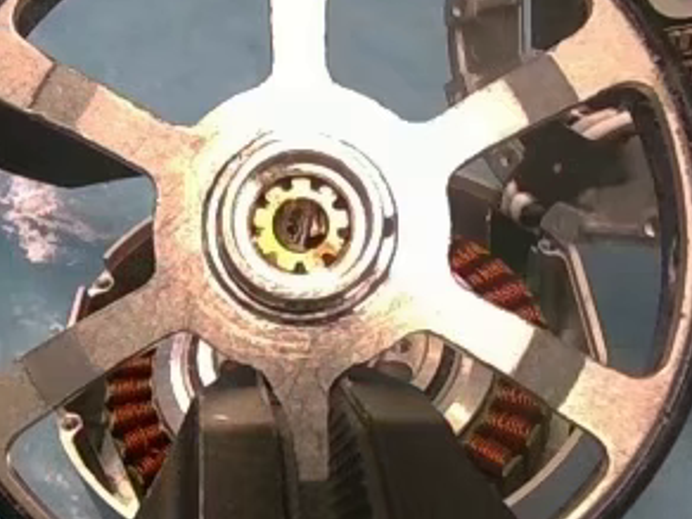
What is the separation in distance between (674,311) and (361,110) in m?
0.038

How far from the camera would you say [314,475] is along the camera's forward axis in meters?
0.092

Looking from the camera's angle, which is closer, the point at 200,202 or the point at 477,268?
the point at 200,202

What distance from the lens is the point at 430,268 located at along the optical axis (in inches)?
3.90

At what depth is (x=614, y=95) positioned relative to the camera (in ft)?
0.346

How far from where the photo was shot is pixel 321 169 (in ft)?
0.324

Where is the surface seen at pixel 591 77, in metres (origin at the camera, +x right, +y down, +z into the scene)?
(0.025, -0.019, 0.102)

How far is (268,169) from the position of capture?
9.8 cm

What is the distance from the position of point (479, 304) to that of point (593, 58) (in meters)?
0.028

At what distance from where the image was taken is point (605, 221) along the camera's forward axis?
171 millimetres

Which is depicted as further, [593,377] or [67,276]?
[67,276]

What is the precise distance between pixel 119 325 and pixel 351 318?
2.4cm

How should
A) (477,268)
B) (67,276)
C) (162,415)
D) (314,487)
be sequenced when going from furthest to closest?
1. (67,276)
2. (477,268)
3. (162,415)
4. (314,487)

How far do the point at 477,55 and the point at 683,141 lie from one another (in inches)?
3.48

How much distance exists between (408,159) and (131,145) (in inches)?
1.14

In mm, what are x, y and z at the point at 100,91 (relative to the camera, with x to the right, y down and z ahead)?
(-26, -18, 96)

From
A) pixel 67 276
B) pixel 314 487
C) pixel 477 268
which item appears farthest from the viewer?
pixel 67 276

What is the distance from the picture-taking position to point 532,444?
14.8cm

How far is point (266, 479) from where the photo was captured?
0.074 m

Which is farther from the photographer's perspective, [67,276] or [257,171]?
[67,276]

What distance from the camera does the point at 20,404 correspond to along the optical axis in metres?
0.092

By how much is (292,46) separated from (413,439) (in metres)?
0.043

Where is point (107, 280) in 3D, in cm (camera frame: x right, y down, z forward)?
(-4.5, 0.4, 17.5)
